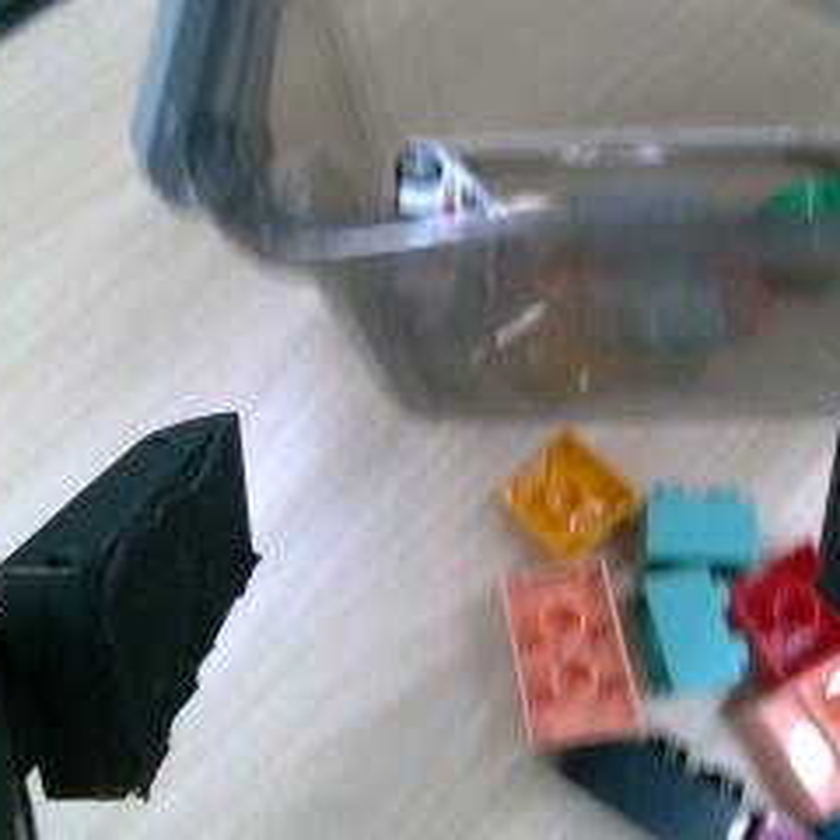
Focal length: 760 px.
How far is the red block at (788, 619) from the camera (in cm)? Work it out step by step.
True size ~ 3.1 cm
Opposite edges: (761, 565), (811, 665)
Size in pixels = sqrt((811 - 761)**2 + (665 - 565)**2) = 112 px
Depth = focal length * true size / size in pixels = 760 * 3.1 / 112 = 21.0 cm
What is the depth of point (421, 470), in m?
0.26
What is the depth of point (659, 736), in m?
0.20
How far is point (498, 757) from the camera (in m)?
0.23
